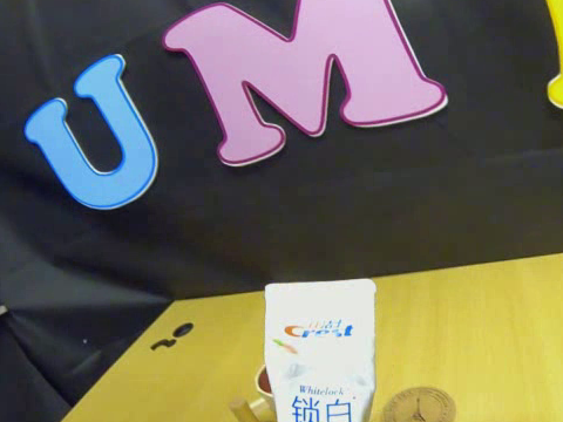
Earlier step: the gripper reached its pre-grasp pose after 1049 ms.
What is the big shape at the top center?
a pink letter M

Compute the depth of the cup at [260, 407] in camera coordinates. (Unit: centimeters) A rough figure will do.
39 cm

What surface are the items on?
a light wood-coloured table

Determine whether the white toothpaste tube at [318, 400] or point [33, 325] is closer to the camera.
The white toothpaste tube at [318, 400]

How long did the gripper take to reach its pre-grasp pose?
1049 ms

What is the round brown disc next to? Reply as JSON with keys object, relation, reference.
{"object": "round brown disc", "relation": "next to", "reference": "white Crest package"}

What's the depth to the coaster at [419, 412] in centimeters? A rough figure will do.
36 cm

